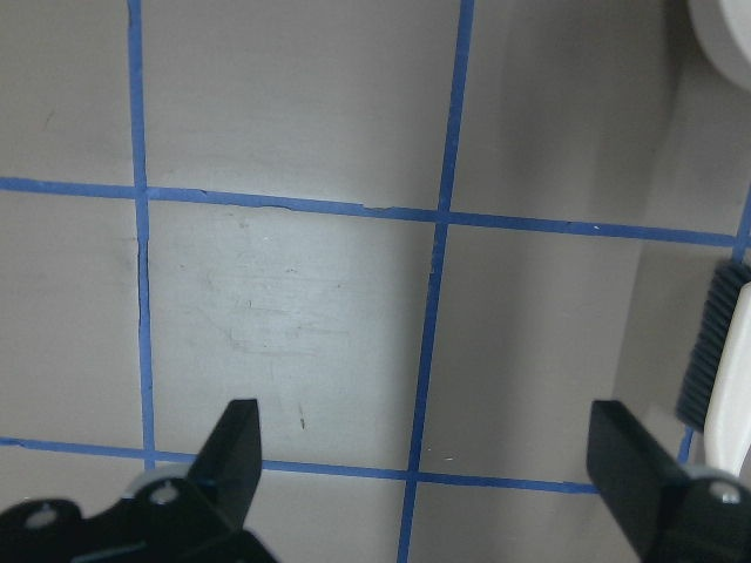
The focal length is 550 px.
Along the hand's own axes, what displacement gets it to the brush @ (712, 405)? Right 23.7 cm, down 11.1 cm, forward 25.2 cm.
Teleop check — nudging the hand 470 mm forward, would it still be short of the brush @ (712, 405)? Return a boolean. False
